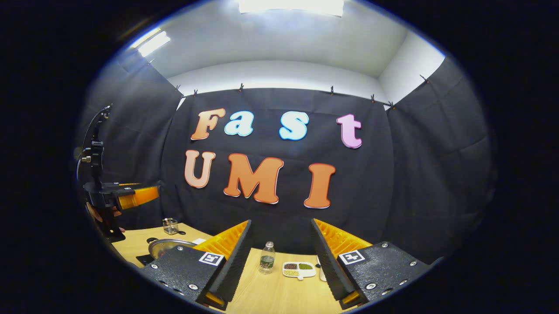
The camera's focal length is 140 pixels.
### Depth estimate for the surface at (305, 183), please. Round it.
66 centimeters

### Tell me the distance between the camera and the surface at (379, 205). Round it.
60 centimeters

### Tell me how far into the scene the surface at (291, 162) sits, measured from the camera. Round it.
69 centimeters

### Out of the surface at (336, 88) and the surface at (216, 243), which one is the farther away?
the surface at (336, 88)

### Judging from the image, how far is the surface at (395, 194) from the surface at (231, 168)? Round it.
95 centimeters

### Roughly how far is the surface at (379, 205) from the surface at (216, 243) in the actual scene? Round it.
83 centimeters

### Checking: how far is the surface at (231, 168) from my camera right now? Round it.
72 centimeters

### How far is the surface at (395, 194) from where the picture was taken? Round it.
58 centimeters

